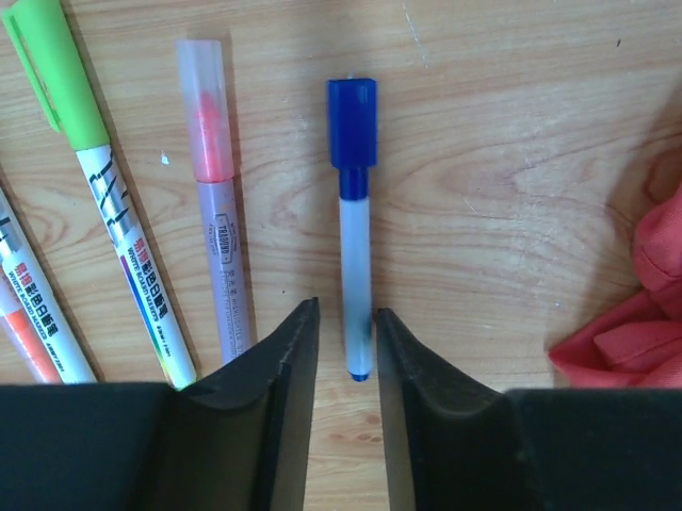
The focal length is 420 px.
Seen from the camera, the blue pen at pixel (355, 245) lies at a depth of 13.0 centimeters.
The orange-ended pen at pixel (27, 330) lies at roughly 16.2 centimeters from the camera.
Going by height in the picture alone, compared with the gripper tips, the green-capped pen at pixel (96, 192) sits higher.
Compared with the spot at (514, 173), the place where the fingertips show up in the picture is lower.
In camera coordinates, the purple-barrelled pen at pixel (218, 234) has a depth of 13.3 centimeters.
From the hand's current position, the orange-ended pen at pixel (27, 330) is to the left.
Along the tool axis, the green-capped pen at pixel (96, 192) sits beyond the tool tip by 1.8 centimeters.
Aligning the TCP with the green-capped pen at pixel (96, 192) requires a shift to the left.
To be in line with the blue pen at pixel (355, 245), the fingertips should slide 0.3 centimeters to the right.
